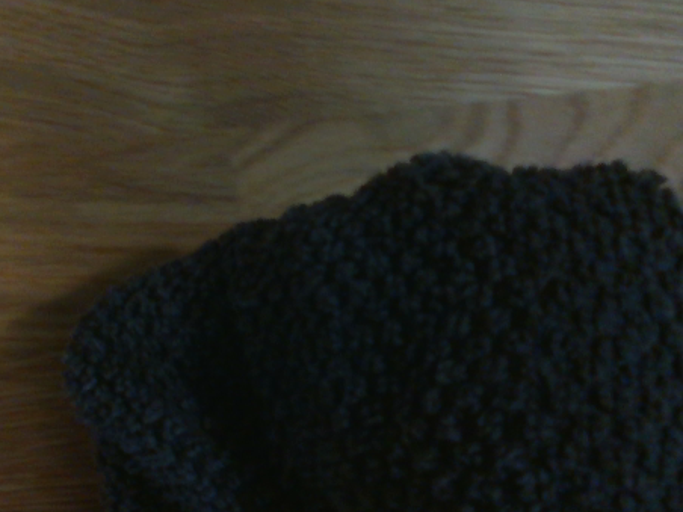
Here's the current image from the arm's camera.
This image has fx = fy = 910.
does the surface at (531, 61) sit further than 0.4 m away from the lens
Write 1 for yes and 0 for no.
0
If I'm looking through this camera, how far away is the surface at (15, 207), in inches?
Somewhere near 8.6 in.
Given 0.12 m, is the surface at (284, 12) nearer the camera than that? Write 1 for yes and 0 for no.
0
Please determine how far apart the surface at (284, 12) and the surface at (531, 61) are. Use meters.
Roughly 0.067 m.
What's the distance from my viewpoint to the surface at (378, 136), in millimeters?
Its depth is about 237 mm.
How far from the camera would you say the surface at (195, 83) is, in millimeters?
Close to 231 mm.
